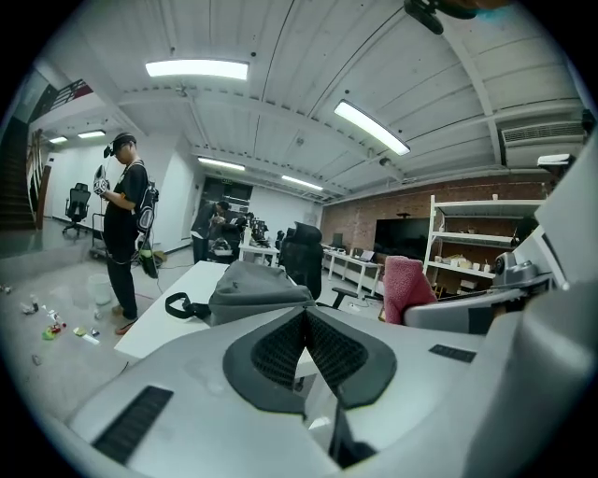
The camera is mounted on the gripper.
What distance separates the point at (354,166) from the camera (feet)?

About 9.8 feet.

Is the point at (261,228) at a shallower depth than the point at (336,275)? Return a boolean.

True

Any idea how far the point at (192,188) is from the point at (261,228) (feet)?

About 11.3 feet.

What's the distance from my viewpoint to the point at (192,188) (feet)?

About 11.7 feet.

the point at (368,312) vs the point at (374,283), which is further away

The point at (374,283).

